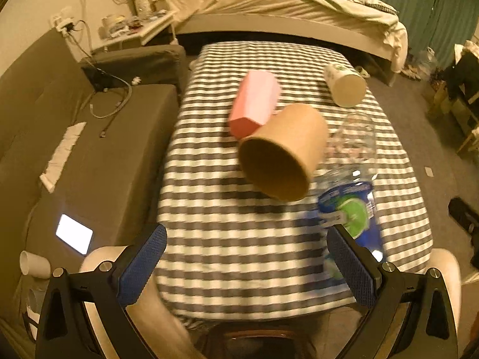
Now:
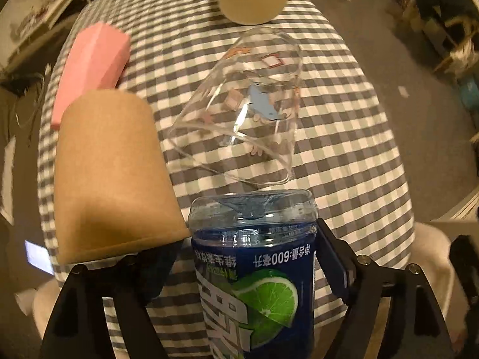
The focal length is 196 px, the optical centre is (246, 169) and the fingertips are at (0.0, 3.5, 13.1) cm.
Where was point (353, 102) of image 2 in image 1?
[400, 175]
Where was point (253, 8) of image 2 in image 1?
[348, 97]
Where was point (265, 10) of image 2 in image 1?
[353, 100]
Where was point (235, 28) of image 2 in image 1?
[336, 107]
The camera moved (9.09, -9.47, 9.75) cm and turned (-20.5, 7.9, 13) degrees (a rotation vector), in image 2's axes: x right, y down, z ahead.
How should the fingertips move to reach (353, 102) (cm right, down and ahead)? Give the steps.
Match in image 1: (400, 175)
Lens distortion: too large to triangulate
Depth by eye ≈ 16.0 cm
Right of the camera ≈ 10.3 cm
Down from the camera ≈ -6.4 cm
From the fingertips = (right, down, depth) - fingertips = (10.3, -6.4, 16.0) - (0.0, 3.5, 13.1) = (10.3, -9.9, 2.9) cm
Between the fingers? no
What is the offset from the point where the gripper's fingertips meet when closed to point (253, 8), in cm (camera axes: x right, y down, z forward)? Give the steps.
Match in image 1: (348, 97)
Lens distortion: too large to triangulate
Depth by eye ≈ 15.0 cm
Right of the camera ≈ 0.7 cm
Down from the camera ≈ -16.5 cm
From the fingertips = (right, down, depth) - fingertips = (0.7, -16.5, 15.0) - (0.0, 3.5, 13.1) = (0.7, -20.0, 1.9) cm
Between the fingers? no
